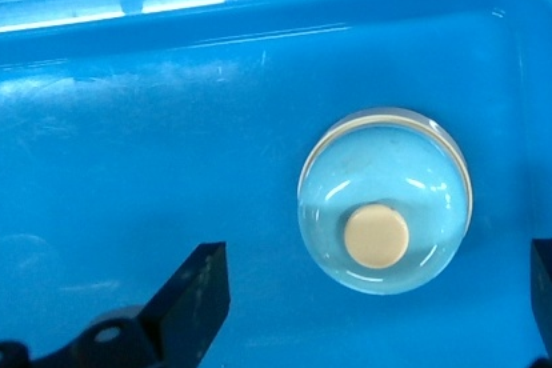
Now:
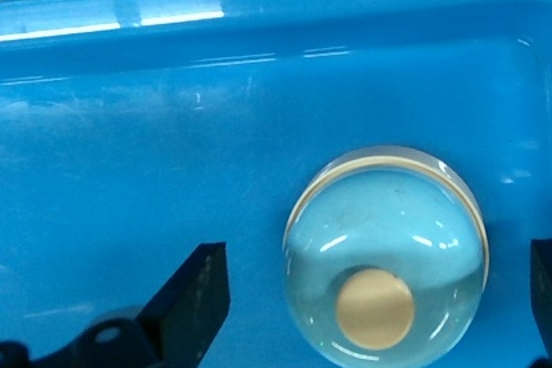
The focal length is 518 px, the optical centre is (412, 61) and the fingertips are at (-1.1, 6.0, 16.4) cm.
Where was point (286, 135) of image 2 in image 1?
[296, 100]
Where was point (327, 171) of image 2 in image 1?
[334, 128]
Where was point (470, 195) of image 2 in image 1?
[455, 146]
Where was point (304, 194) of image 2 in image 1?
[315, 149]
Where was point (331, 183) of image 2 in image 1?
[337, 138]
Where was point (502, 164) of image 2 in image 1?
[482, 121]
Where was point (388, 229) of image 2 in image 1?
[386, 173]
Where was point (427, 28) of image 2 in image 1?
[415, 5]
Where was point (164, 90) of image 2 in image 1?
[189, 65]
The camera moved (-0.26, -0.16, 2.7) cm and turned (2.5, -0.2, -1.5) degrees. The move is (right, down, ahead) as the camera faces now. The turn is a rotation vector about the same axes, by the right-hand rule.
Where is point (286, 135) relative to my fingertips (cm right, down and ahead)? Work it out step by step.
In image 1: (296, 100)
Lens distortion: small
Without the rotation = (296, 100) rotated by (-2.5, 0.2, 1.5) degrees = (296, 120)
Parallax in y = 120 - 135 = -15 px
Pixels from centre = 120 - 61 = 59 px
Depth = (focal length * move down - pixels from centre * move ahead) / parallax = (518 * (-0.16) - 59 * 2.7) / (-15) = (-82.88 - 159.3) / (-15) = -242.18 / (-15) = 16.1 cm
Right of the camera = (x - centre x) * depth / focal length = (286 - 412) * 16.1 / 518 = -3.9 cm
Down from the camera = (y - centre y) * depth / focal length = (135 - 61) * 16.1 / 518 = 2.3 cm
Offset = (right, down, depth) - fingertips = (-3.9, 2.3, 16.1) - (-1.1, 6.0, 16.4) = (-2.8, -3.7, -0.3) cm
Between the fingers? no
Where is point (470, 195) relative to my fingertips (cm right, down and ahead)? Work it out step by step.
In image 1: (455, 146)
Lens distortion: small
Without the rotation = (455, 146) rotated by (-2.5, 0.2, 1.5) degrees = (455, 171)
Parallax in y = 171 - 195 = -24 px
Pixels from centre = 171 - 61 = 110 px
Depth = (focal length * move down - pixels from centre * move ahead) / parallax = (518 * (-0.16) - 110 * 2.7) / (-24) = (-82.88 - 297) / (-24) = -379.88 / (-24) = 15.8 cm
Right of the camera = (x - centre x) * depth / focal length = (470 - 412) * 15.8 / 518 = 1.8 cm
Down from the camera = (y - centre y) * depth / focal length = (195 - 61) * 15.8 / 518 = 4.1 cm
Offset = (right, down, depth) - fingertips = (1.8, 4.1, 15.8) - (-1.1, 6.0, 16.4) = (2.9, -1.9, -0.6) cm
Between the fingers? no
